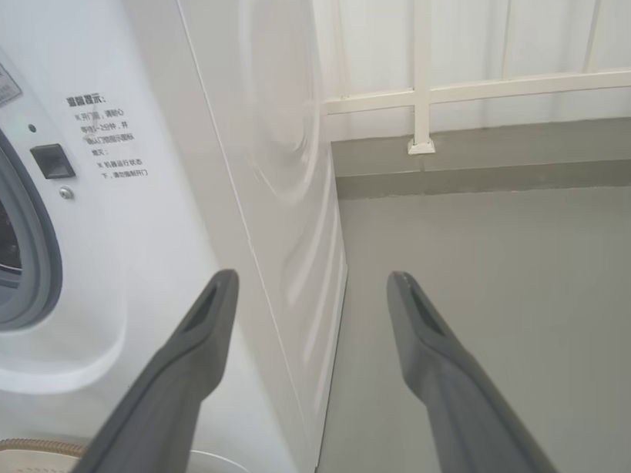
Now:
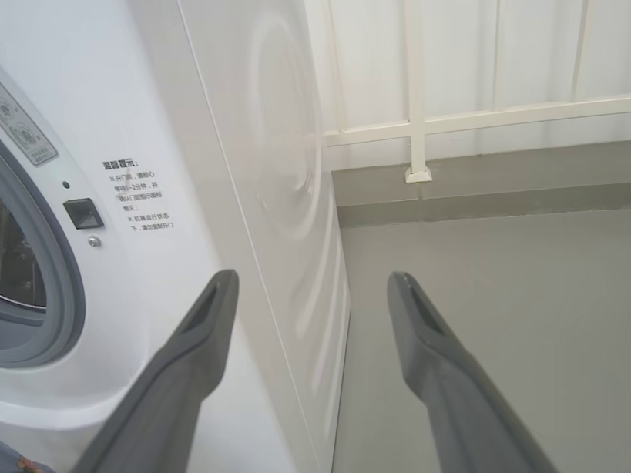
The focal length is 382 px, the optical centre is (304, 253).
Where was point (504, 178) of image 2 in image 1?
[509, 152]
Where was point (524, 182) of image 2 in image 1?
[529, 156]
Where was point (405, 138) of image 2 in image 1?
[409, 107]
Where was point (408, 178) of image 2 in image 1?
[410, 149]
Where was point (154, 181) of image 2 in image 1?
[124, 121]
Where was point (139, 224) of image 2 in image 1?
[110, 171]
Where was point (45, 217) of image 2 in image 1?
[13, 167]
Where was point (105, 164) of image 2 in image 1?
[69, 100]
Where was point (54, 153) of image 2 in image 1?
[17, 91]
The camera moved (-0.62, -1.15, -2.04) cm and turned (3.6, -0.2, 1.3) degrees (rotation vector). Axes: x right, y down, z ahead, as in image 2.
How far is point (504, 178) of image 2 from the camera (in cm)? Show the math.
Same point in image 1: (509, 152)
Lens distortion: small
With the camera's turn undone = (509, 152) rotated by (-3.6, 0.2, -1.3) degrees = (506, 173)
Parallax in y = 173 - 178 = -5 px, too small to triangulate
Depth by eye ~ 98.1 cm
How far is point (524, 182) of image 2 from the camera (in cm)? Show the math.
Same point in image 1: (529, 156)
Lens distortion: small
With the camera's turn undone = (529, 156) rotated by (-3.6, 0.2, -1.3) degrees = (526, 176)
Parallax in y = 176 - 182 = -6 px, too small to triangulate
Depth by eye ~ 94.9 cm
